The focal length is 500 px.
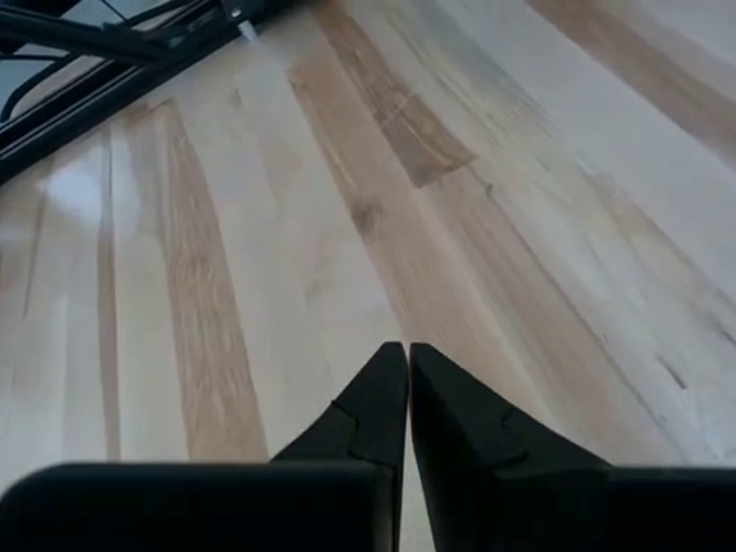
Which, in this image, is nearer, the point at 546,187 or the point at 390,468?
the point at 390,468

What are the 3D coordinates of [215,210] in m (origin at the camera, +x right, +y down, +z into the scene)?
(-0.111, -0.047, 0.361)

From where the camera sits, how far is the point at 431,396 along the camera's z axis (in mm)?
81

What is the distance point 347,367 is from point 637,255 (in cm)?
15.0

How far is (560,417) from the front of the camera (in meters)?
0.211

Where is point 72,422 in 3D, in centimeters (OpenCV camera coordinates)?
(-18.6, 9.2, 30.9)

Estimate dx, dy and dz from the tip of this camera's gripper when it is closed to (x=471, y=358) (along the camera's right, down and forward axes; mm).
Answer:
(40, 20, 129)

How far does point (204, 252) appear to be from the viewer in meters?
0.343

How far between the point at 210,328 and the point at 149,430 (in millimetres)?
67

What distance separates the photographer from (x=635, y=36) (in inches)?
11.83

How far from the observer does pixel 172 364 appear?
0.303 meters

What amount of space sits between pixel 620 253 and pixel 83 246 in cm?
38.6

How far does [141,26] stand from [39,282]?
338 millimetres

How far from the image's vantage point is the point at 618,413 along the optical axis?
0.204 m

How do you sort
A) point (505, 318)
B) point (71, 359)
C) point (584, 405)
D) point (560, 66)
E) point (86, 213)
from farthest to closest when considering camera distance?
point (86, 213), point (71, 359), point (560, 66), point (505, 318), point (584, 405)

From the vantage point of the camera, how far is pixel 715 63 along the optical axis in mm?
270

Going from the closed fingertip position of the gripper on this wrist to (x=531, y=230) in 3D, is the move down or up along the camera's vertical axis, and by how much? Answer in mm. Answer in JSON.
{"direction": "up", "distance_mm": 42}

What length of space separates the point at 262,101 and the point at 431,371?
1.223 feet

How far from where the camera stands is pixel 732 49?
0.889 feet

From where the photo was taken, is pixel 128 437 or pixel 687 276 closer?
pixel 687 276

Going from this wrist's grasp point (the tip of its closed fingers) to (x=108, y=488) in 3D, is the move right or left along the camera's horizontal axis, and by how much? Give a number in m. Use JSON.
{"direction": "left", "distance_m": 0.027}

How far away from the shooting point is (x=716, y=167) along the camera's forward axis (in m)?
0.241

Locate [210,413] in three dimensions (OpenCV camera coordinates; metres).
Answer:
(-0.087, 0.076, 0.275)

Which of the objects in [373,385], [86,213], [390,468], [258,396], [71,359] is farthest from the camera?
[86,213]

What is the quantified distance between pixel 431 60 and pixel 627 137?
152 mm

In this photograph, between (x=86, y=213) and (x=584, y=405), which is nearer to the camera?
(x=584, y=405)

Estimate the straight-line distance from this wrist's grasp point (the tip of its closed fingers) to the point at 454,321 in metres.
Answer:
0.145
